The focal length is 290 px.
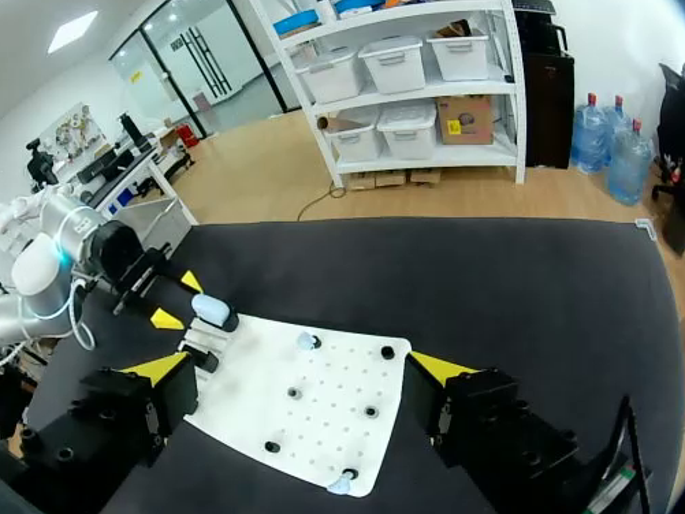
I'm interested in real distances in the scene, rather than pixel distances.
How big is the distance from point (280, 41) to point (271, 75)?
2.383 meters

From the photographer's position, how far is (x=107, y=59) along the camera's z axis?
2868 mm

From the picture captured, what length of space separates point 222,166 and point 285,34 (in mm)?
2076

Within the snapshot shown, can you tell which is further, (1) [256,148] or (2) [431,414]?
(1) [256,148]

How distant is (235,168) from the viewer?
267.8 centimetres

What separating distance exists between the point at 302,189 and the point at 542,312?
190.4cm

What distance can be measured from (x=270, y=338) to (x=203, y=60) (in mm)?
4297

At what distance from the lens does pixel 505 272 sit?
0.294m

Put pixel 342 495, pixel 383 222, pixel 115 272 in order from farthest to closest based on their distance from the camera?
pixel 383 222, pixel 115 272, pixel 342 495

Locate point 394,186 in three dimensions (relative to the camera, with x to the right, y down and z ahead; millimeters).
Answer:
(320, -424, 1704)

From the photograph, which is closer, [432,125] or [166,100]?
[432,125]

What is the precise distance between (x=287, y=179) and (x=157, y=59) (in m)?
3.494

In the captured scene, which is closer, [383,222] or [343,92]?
[383,222]

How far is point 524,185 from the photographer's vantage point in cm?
137.7

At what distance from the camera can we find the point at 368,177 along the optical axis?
1777mm

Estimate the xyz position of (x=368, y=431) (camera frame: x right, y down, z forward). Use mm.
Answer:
(27, 154, 224)

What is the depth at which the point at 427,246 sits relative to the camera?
1.166ft

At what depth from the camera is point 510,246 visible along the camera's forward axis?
12.32 inches

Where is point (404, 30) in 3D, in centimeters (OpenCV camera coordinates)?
(41.1, -132.4, 129.4)

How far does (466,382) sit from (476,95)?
159.5 cm

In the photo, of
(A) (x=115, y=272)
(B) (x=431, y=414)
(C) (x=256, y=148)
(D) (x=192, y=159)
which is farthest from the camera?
(D) (x=192, y=159)

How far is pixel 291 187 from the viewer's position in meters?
2.067

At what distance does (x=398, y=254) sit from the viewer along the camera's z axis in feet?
1.186
